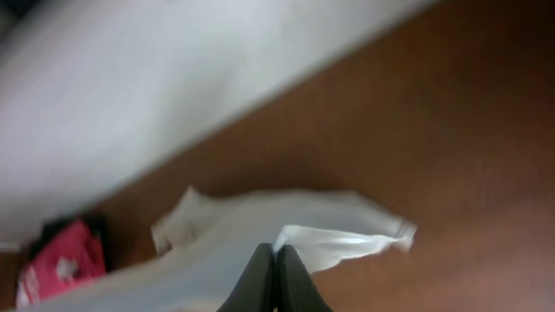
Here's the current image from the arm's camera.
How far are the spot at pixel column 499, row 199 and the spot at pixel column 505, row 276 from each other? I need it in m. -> Around 0.110 meters
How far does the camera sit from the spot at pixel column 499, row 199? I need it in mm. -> Around 426 millimeters
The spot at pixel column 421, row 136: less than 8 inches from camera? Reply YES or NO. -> NO
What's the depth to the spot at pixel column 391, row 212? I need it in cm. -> Around 48.6 centimeters
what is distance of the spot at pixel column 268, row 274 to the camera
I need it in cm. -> Around 7.6 centimeters
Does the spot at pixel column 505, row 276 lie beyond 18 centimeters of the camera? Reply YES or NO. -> YES
